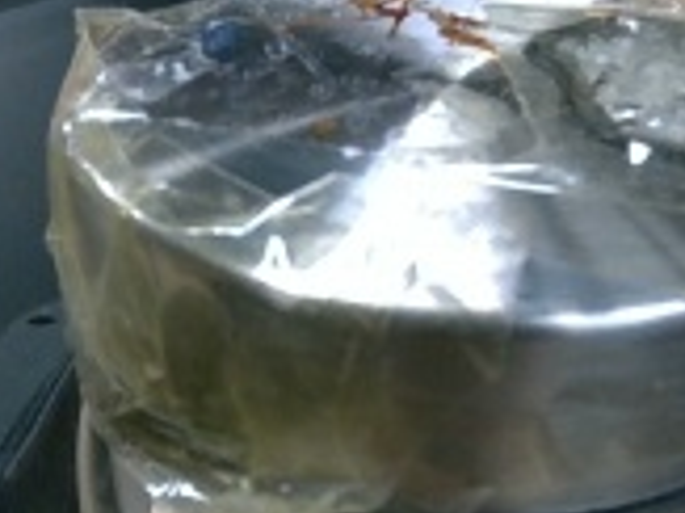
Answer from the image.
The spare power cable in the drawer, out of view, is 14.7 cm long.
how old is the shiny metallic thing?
Can't tell its age from the photo.
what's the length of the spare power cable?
The spare power cable is 14.7 cm long.
Estimate how far from the lens the spot at pixel (342, 98) is.
7.0 cm
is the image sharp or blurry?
Blurry, with little fine detail
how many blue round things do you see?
Just one
